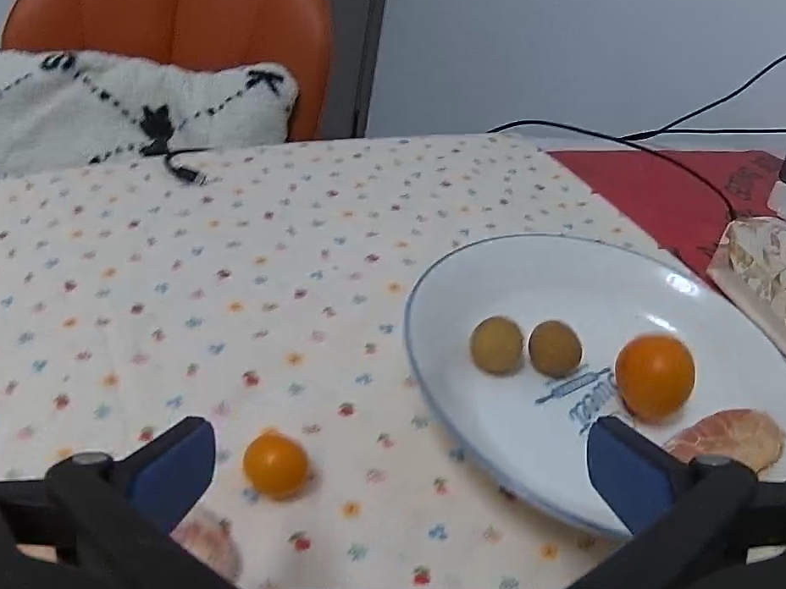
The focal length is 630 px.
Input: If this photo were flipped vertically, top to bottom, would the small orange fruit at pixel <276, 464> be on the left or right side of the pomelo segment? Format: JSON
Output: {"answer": "left"}
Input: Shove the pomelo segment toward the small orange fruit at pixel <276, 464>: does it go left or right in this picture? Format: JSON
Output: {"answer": "left"}
